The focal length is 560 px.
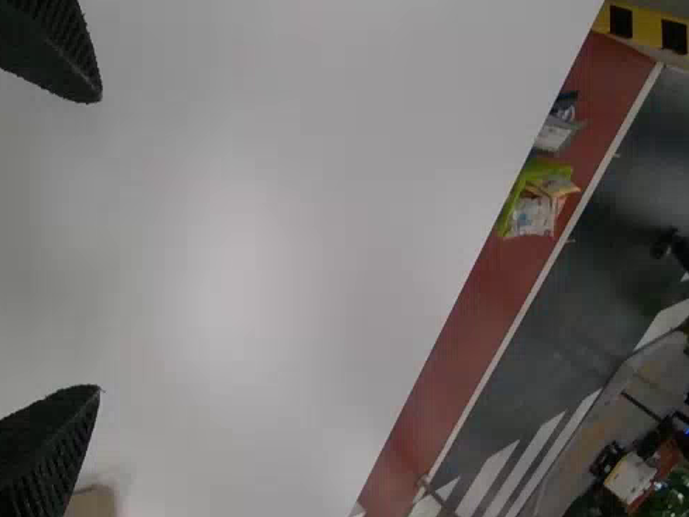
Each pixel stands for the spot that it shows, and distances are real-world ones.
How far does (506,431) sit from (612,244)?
68.56 inches

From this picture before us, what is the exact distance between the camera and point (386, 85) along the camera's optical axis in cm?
35.7

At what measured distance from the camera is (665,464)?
10151 mm

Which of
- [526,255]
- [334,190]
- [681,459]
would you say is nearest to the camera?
[334,190]

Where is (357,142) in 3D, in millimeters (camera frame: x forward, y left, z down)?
(369, -8, -77)

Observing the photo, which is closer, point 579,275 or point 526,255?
point 526,255

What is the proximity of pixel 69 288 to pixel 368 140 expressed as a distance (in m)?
0.208

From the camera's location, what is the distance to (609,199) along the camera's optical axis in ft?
10.482

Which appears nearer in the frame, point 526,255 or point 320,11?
point 320,11

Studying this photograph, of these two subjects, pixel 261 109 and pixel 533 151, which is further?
pixel 533 151

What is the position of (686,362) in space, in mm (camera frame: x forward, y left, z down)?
(8444, -5098, 1550)

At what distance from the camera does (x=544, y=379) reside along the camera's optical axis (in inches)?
173.63

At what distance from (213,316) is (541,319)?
11.401 ft

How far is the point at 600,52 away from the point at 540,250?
1.051 meters

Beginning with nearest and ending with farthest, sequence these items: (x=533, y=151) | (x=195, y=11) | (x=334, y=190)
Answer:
(x=195, y=11)
(x=334, y=190)
(x=533, y=151)

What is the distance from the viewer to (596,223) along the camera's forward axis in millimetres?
3273

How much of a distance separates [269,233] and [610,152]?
113.67 inches

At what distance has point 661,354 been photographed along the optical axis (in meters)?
7.063

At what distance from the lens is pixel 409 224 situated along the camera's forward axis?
1.517 ft

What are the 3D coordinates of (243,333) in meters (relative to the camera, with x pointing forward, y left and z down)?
(0.400, 0.074, 0.054)

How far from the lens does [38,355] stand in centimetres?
29.9

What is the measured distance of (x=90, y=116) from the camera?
0.247 metres

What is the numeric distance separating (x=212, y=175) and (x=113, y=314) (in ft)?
0.328
